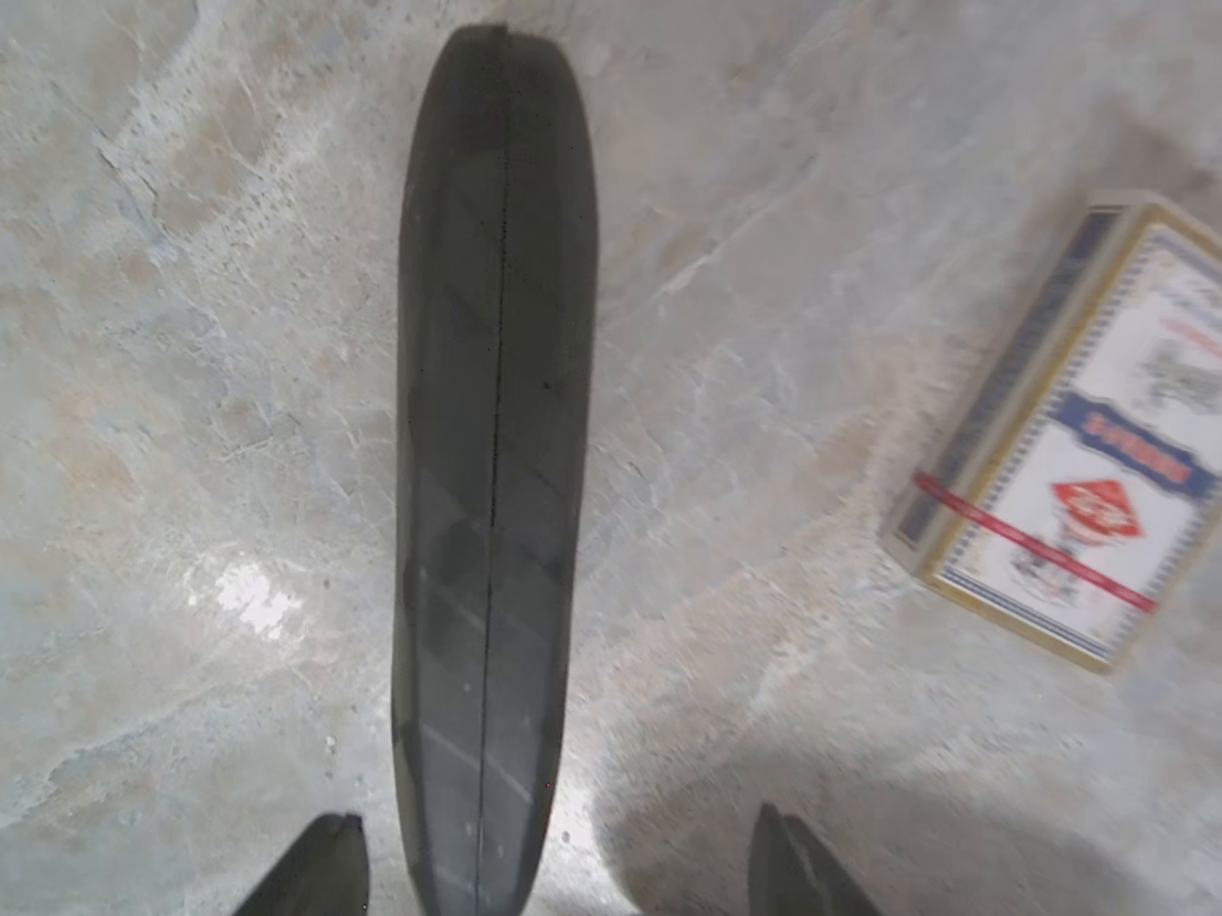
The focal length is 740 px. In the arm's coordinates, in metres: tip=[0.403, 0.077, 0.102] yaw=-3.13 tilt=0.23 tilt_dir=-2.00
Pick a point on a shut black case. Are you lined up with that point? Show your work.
Shut black case: pixel (496, 474)
Where the gripper would land: (537, 655)
Gap right in the picture ~ -0.007 m
Gap up in the picture ~ 0.031 m
Picture right, in the arm's axes = (cos(yaw), sin(yaw)) = (cos(-3.13), sin(-3.13)) = (-1.000, -0.012)
Picture up, in the arm's axes = (-sin(yaw), cos(yaw)) = (0.012, -1.000)
Move = gap right * picture right + gap up * picture up = -0.007 * (-1.000, -0.012) + 0.031 * (0.012, -1.000) = (0.007, -0.031) m
Target = tip + move = (0.403, 0.077) + (0.007, -0.031) = (0.410, 0.046) m
Distance to move = sqrt(0.007**2 + (-0.031)**2) = 0.032 m
Lined up (within 0.02 m)? 0.032 >= 0.02, so no
